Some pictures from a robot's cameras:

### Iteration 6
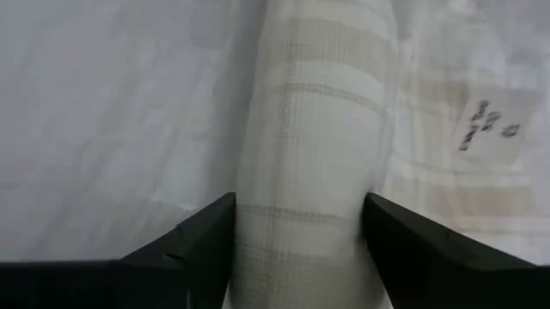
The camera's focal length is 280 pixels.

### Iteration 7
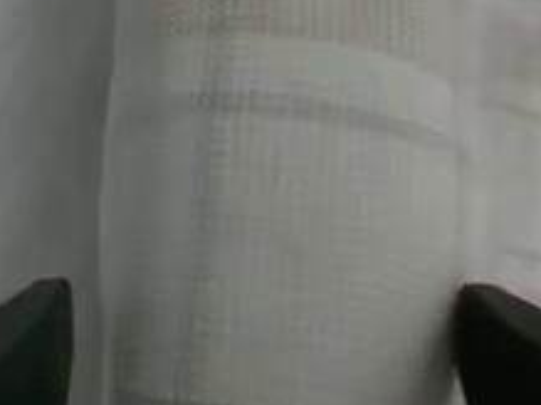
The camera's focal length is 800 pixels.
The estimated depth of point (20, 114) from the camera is 14.4 centimeters.
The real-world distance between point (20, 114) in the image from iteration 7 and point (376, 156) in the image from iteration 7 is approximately 6.9 centimeters.
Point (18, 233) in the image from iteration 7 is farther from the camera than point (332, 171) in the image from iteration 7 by 3.0 centimeters.
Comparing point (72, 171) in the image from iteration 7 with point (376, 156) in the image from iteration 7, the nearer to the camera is point (376, 156) in the image from iteration 7.
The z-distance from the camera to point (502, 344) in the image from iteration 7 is 9.5 centimeters.
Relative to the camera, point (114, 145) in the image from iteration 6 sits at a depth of 11.0 centimeters.
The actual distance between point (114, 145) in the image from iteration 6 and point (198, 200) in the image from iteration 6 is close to 4.0 centimeters.
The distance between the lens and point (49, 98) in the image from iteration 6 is 10.4 centimeters.
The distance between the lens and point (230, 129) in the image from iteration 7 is 10.8 centimeters.
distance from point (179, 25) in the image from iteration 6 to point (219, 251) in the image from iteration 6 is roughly 10.9 centimeters
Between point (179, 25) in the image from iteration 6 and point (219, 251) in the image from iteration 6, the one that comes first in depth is point (219, 251) in the image from iteration 6.
